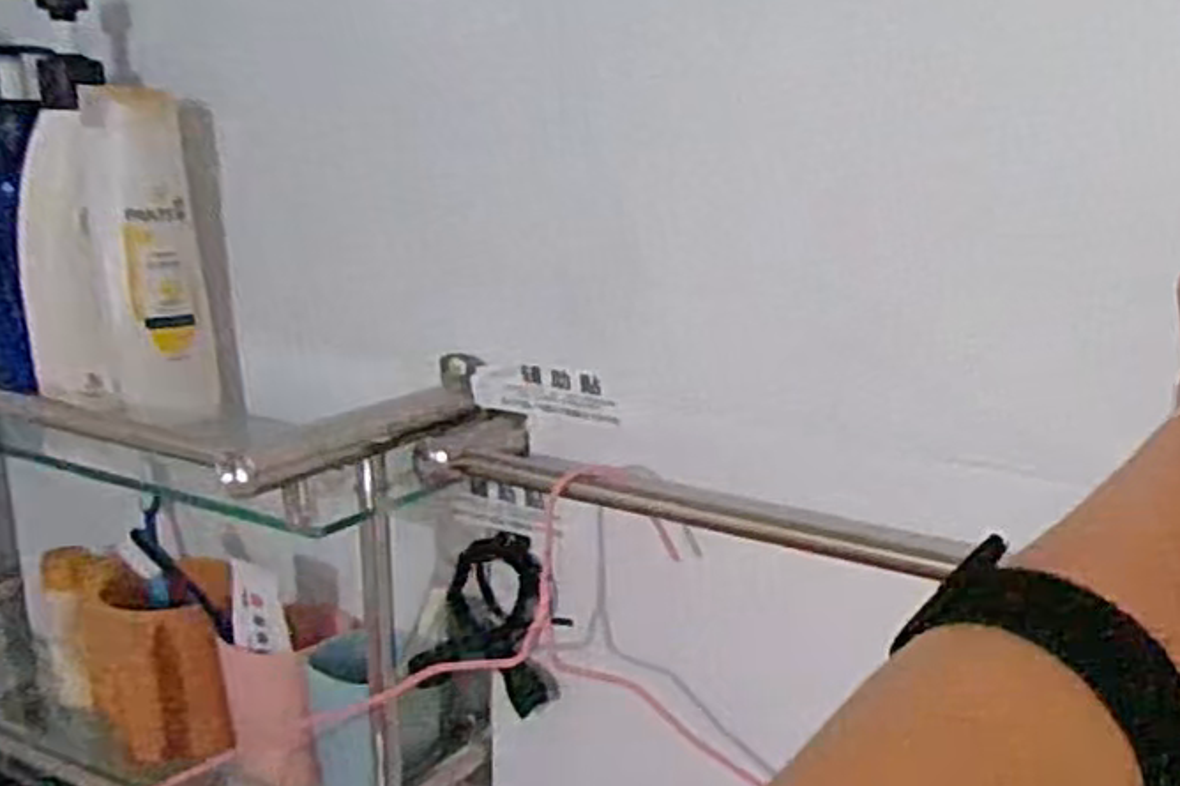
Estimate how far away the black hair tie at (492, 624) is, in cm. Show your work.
Endpoints: (520, 533), (521, 719)
Actual size ≈ 10.4 cm
Apparent size = √((521 - 520)² + (719 - 533)²) = 186 px
Focal length ≈ 1140 px
Distance = focal length × actual size / apparent size = 1140 × 10.4 / 186 = 63.7 cm
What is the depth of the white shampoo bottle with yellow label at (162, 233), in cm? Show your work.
Endpoints: (121, 86), (173, 420)
Actual size ≈ 18.5 cm
Apparent size = √((173 - 121)² + (420 - 86)²) = 338 px
Distance = focal length × actual size / apparent size = 1140 × 18.5 / 338 = 62.4 cm
